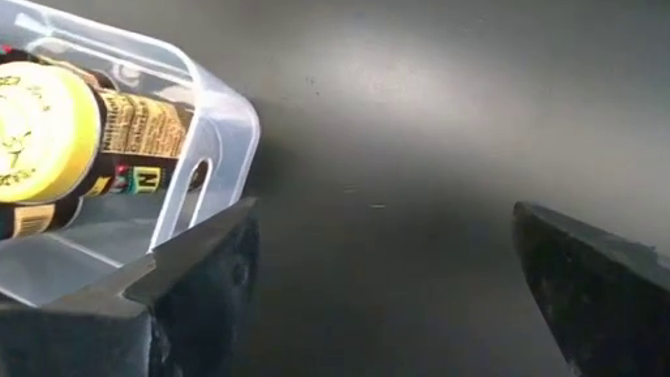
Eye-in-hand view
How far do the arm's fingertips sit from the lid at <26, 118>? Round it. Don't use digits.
Thirteen centimetres
